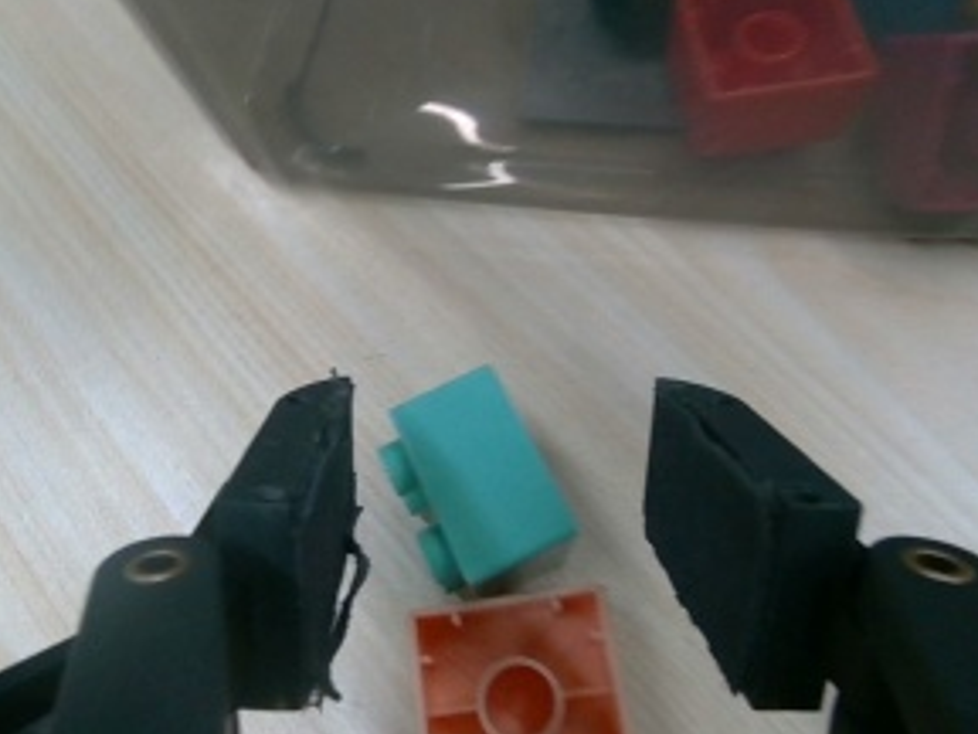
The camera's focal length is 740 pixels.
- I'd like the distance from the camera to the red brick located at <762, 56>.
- around 150 millimetres
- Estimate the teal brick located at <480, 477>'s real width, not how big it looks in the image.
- around 23 millimetres
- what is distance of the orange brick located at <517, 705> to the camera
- around 115 millimetres
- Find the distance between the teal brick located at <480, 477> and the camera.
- around 117 millimetres
